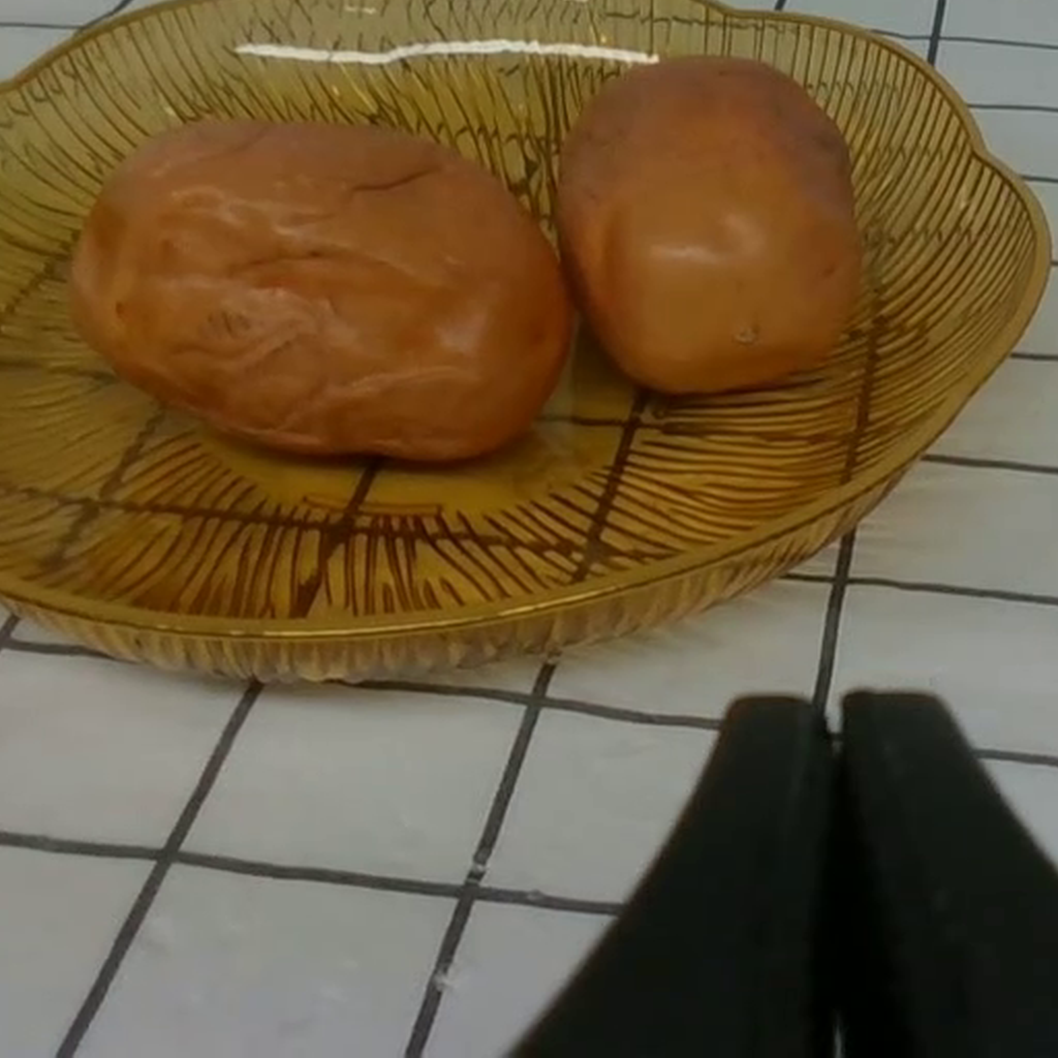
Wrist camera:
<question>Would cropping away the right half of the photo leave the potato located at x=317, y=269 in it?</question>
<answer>yes</answer>
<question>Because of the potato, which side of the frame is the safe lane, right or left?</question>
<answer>right</answer>
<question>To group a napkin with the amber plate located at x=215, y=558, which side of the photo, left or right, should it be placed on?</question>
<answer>left</answer>
